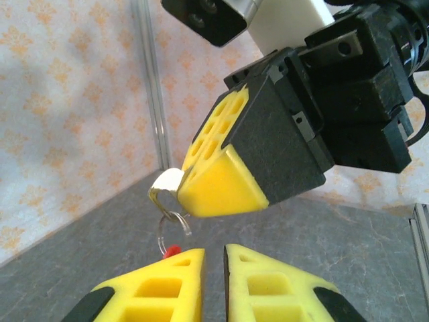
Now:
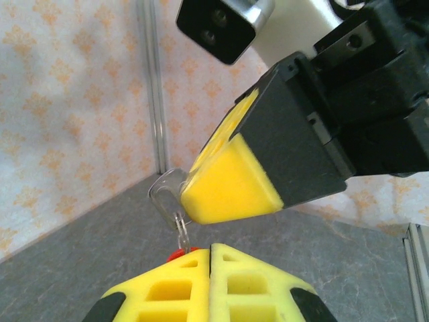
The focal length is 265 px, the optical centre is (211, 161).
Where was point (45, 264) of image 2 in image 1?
[53, 260]
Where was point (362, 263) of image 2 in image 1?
[368, 244]
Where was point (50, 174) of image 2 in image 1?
[54, 172]
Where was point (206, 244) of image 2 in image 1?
[210, 236]
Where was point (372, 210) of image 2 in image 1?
[377, 193]
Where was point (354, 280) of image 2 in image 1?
[361, 261]
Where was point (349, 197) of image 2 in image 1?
[353, 181]
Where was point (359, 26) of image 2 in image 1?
moved
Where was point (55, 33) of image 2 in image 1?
[51, 32]
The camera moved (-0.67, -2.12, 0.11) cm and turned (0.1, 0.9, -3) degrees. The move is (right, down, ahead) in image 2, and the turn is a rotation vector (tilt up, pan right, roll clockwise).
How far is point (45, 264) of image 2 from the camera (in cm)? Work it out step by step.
In image 1: (53, 260)
Lens distortion: small
Without the rotation = (53, 260) rotated by (-0.1, -0.9, 3) degrees = (42, 253)
Disparity in y = 253 - 264 = -11 px
Pixels from centre = 253 - 161 = 92 px
Depth = (focal length * move down - pixels from centre * move ahead) / disparity = (265 * (-2.12) - 92 * 0.11) / (-11) = (-561.8 - 10.12) / (-11) = -571.92 / (-11) = 52.0 cm
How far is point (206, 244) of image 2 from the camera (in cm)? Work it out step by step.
In image 1: (210, 236)
Lens distortion: small
Without the rotation = (210, 236) rotated by (-0.1, -0.9, 3) degrees = (202, 236)
Disparity in y = 236 - 244 = -8 px, too small to triangulate
Estimated depth ≈ 56.4 cm
